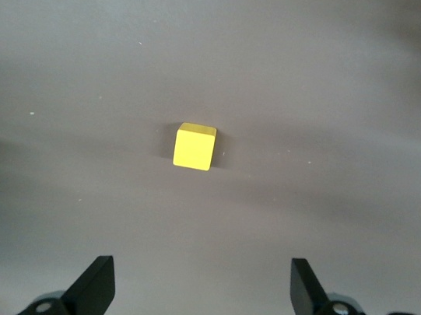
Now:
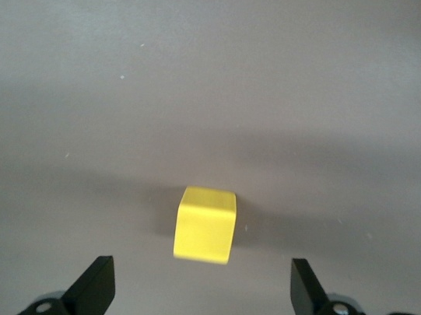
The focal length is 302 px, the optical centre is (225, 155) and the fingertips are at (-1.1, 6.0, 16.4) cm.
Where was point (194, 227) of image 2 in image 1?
[187, 145]
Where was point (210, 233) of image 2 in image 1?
[197, 149]
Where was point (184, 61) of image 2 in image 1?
[183, 33]
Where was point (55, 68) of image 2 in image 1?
[94, 35]
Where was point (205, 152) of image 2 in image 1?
[196, 98]
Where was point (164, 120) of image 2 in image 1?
[168, 75]
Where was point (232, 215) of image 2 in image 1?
[212, 137]
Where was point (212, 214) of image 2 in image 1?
[200, 135]
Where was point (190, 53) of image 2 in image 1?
[187, 28]
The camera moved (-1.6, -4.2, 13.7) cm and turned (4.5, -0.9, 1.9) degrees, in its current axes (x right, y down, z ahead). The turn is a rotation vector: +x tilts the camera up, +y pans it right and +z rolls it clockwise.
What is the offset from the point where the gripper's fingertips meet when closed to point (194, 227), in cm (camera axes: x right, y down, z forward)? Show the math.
In image 1: (187, 145)
Lens distortion: small
Without the rotation = (187, 145) rotated by (-4.5, 0.9, -1.9) degrees = (192, 170)
Shift in y = 170 - 227 = -57 px
Pixels from centre = 170 - 155 = 15 px
Depth = (focal length · move down - pixels from centre · move ahead) / shift = (302 · (-4.2) - 15 · 13.7) / (-57) = (-1268.4 - 205.5) / (-57) = -1473.9 / (-57) = 25.9 cm
Right of the camera = (x - centre x) · depth / focal length = (194 - 225) · 25.9 / 302 = -2.7 cm
Down from the camera = (y - centre y) · depth / focal length = (227 - 155) · 25.9 / 302 = 6.2 cm
Offset = (right, down, depth) - fingertips = (-2.7, 6.2, 25.9) - (-1.1, 6.0, 16.4) = (-1.6, 0.2, 9.5) cm
Would the fingertips close on that exact spot? no
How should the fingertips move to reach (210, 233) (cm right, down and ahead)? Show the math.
In image 1: (197, 149)
Lens distortion: small
Without the rotation = (197, 149) rotated by (-4.5, 0.9, -1.9) degrees = (202, 174)
Shift in y = 174 - 233 = -59 px
Pixels from centre = 174 - 155 = 19 px
Depth = (focal length · move down - pixels from centre · move ahead) / shift = (302 · (-4.2) - 19 · 13.7) / (-59) = (-1268.4 - 260.3) / (-59) = -1528.7 / (-59) = 25.9 cm
Right of the camera = (x - centre x) · depth / focal length = (210 - 225) · 25.9 / 302 = -1.3 cm
Down from the camera = (y - centre y) · depth / focal length = (233 - 155) · 25.9 / 302 = 6.7 cm
Offset = (right, down, depth) - fingertips = (-1.3, 6.7, 25.9) - (-1.1, 6.0, 16.4) = (-0.2, 0.7, 9.5) cm
Would the fingertips close on that exact spot? no
